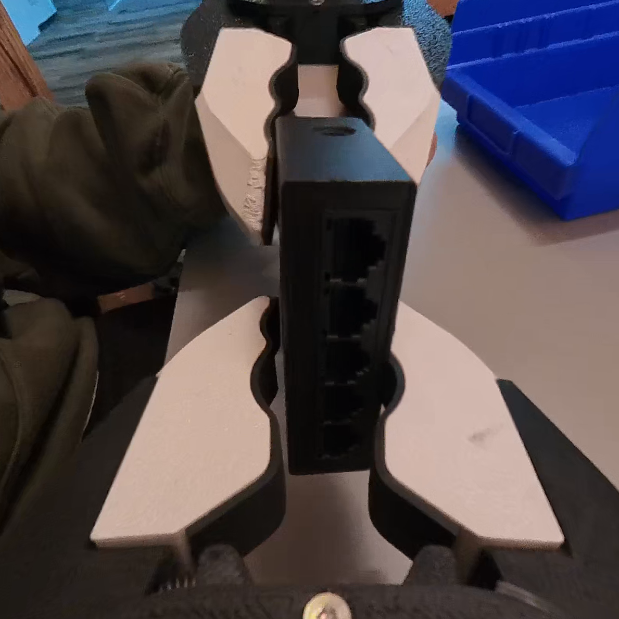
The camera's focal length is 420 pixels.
[INFO] point (477, 421) camera depth: 8.0 cm
[INFO] point (466, 406) depth: 8.4 cm
[INFO] camera-to-point (548, 228) distance: 30.5 cm
[INFO] sensor-to-point (440, 204) distance: 34.4 cm
[INFO] point (515, 538) depth: 6.0 cm
